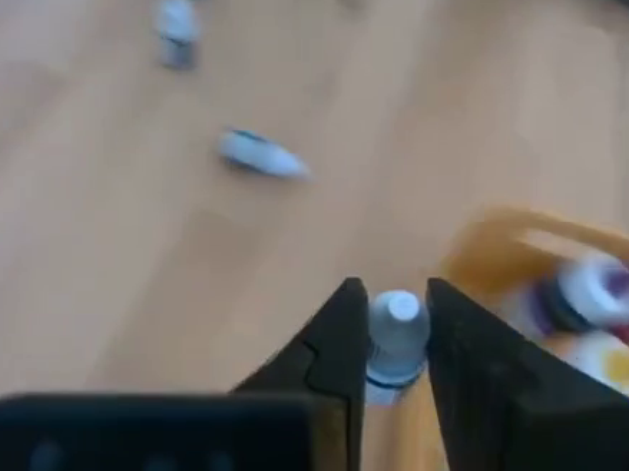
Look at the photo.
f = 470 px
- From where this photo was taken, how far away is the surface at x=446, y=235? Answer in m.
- About 0.291 metres
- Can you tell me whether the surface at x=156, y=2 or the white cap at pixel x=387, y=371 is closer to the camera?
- The white cap at pixel x=387, y=371
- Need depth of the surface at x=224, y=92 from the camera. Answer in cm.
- About 28.9 centimetres
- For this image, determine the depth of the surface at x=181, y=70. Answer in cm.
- About 28.7 centimetres
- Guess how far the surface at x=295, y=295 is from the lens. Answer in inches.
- About 9.9 inches
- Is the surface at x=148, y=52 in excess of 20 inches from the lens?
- No
